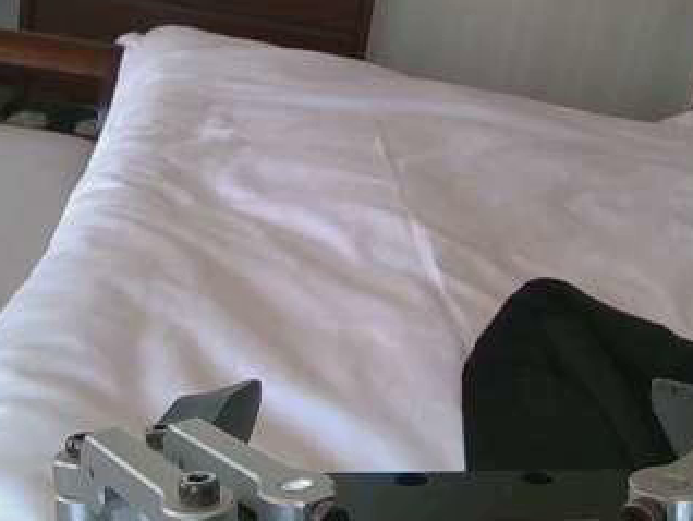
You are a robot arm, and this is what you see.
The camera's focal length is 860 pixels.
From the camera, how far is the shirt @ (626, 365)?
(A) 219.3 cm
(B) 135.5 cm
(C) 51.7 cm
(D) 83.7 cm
C
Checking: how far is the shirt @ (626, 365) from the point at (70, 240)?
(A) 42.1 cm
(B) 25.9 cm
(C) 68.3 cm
A
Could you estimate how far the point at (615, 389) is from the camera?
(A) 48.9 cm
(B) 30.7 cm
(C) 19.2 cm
A
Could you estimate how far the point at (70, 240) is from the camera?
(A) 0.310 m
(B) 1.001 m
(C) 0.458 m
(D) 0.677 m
D
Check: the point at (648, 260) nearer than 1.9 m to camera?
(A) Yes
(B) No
A
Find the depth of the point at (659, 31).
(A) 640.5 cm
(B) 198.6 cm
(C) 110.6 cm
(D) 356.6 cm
D
